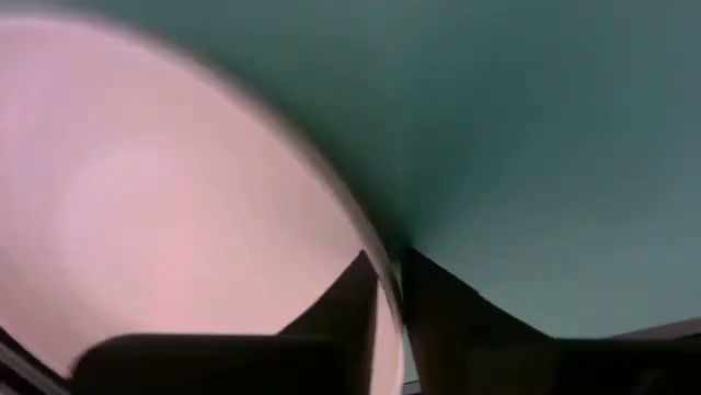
- Distance of pixel (338, 331) from the lens? Write numbers in words.
- Fifty-nine millimetres.
- Distance of pixel (574, 247) from the lens? Write numbers in words.
- Ninety-six millimetres.
- Depth of pixel (431, 119) from the viewer? Write numbers in words.
- Eighty-eight millimetres.
- Pixel (206, 170) — depth? Write numbers in words.
- One hundred two millimetres.
- How far does pixel (206, 170) sit from pixel (274, 128)? Write numbers in words.
- Twenty-six millimetres.
